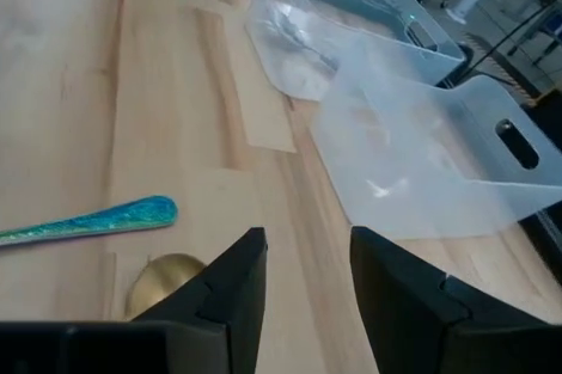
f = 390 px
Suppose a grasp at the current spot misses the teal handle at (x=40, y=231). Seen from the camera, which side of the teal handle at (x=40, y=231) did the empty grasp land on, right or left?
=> right
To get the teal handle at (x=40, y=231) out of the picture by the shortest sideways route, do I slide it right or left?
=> left
